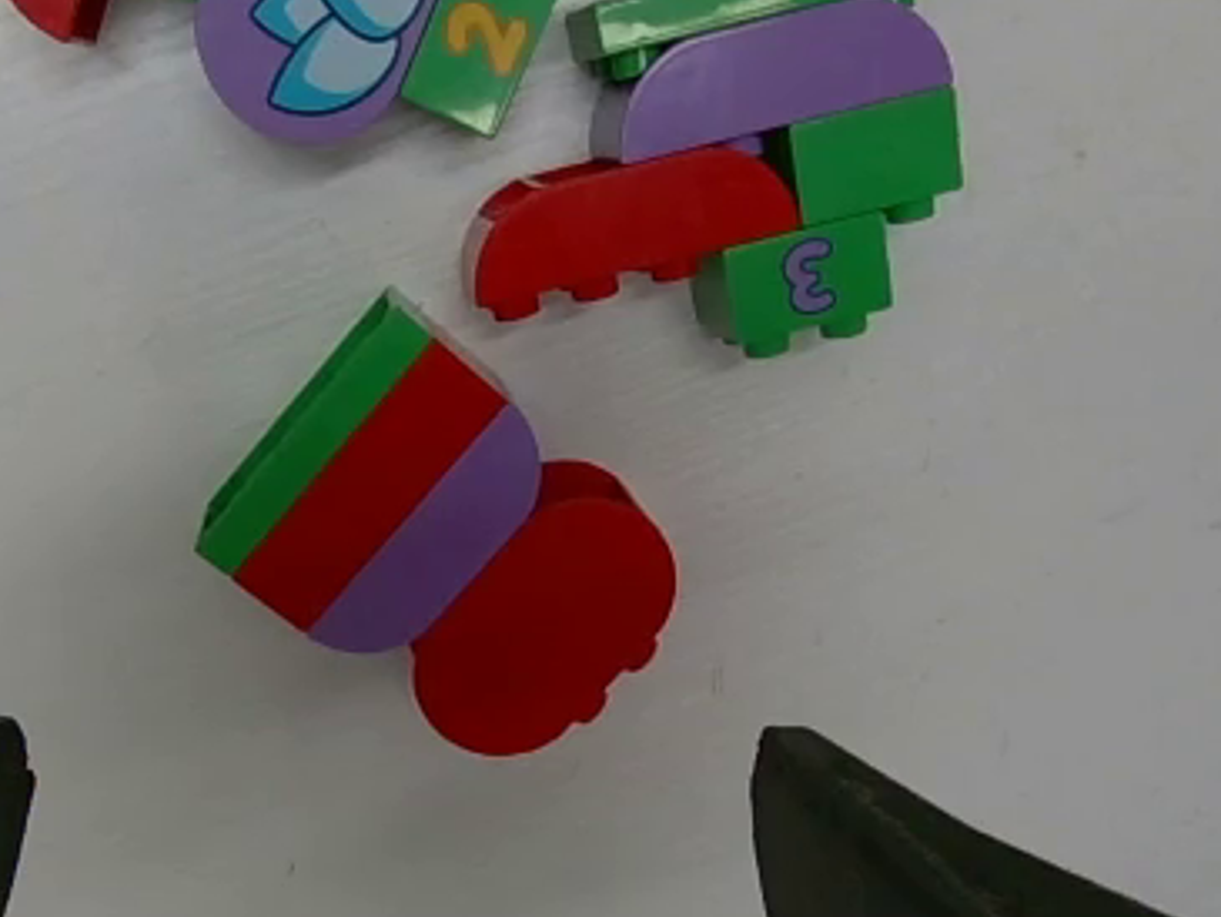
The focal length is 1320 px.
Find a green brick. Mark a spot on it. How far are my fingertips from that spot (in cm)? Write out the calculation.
Where the fingertips would meet: pixel (382, 753), depth ~ 14.9 cm
Green brick: pixel (496, 5), depth ~ 23.2 cm
Forward = object depth - fingertip depth = 23.2 - 14.9 = 8.3 cm
Right of the fingertips ~ 1.7 cm
Down from the fingertips ~ -12.3 cm
Total distance = sqrt(forward**2 + right**2 + down**2) = sqrt(8.3**2 + 1.7**2 + (-12.3)**2) = 14.9 cm
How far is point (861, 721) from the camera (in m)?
0.324
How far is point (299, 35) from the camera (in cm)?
23.2
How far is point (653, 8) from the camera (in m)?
0.236
